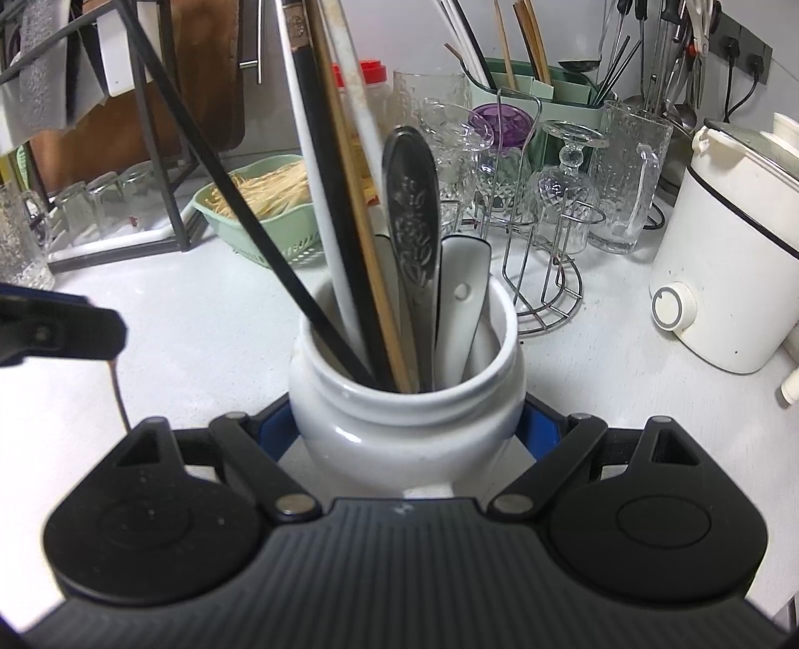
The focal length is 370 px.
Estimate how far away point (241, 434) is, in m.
0.077
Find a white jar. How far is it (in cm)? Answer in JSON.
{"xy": [373, 442], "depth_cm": 8.4}
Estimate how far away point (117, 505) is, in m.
0.043
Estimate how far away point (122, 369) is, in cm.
23.6
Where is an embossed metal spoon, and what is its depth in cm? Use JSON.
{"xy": [409, 165], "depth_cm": 8.7}
